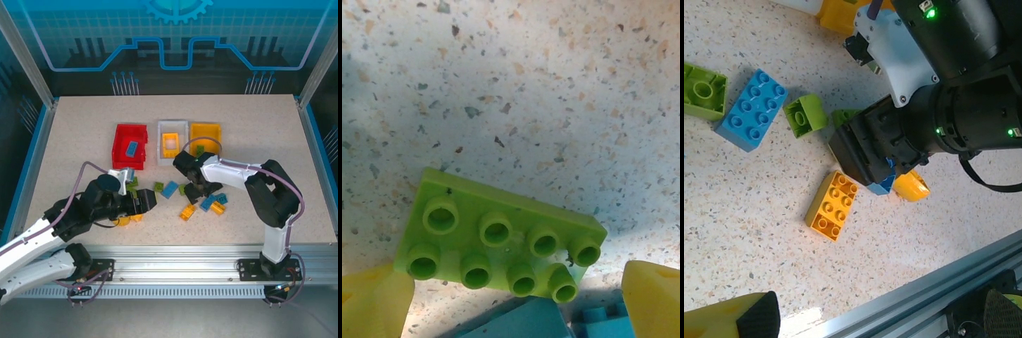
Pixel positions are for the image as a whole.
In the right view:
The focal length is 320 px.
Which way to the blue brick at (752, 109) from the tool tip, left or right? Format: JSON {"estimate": "left"}
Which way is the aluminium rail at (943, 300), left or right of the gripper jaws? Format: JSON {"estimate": "right"}
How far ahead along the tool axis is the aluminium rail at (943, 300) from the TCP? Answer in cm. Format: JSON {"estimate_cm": 25.3}
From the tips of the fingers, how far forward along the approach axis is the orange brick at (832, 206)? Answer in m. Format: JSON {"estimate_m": 0.191}
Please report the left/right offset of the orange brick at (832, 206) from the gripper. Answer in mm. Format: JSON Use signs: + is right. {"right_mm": -48}
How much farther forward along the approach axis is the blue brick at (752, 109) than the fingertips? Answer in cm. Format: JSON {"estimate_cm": 18.8}
